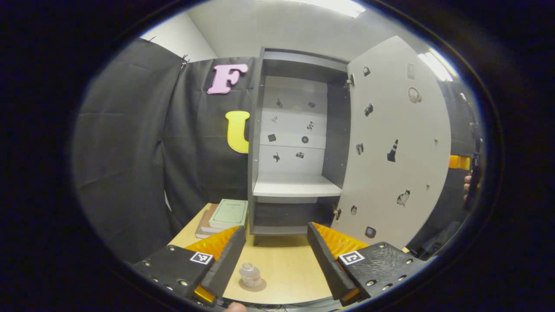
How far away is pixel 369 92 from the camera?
0.339 metres

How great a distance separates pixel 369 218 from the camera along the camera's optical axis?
1.030ft

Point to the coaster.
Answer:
(256, 286)

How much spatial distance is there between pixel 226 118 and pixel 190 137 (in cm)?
30.9

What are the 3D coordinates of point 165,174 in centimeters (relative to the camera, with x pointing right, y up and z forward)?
(-84.8, -14.7, 79.7)

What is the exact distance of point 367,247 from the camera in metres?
0.067

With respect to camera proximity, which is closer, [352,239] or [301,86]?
[352,239]

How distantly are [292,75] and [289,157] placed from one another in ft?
1.766

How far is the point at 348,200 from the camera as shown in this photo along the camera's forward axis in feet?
1.492

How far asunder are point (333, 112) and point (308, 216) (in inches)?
25.00

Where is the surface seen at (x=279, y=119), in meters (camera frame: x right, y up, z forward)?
(0.011, 0.236, 0.736)

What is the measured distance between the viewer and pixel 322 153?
30.38 inches

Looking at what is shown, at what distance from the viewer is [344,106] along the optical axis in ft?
1.736

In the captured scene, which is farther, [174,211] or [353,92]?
[174,211]

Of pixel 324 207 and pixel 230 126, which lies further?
pixel 230 126

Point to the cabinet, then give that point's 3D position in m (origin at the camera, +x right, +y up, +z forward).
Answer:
(295,143), at (0.099, 0.090, 0.756)

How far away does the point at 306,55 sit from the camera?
41.1cm

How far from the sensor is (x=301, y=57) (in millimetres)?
414

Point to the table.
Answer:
[295, 268]

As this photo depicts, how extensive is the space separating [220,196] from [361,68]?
1.164 m
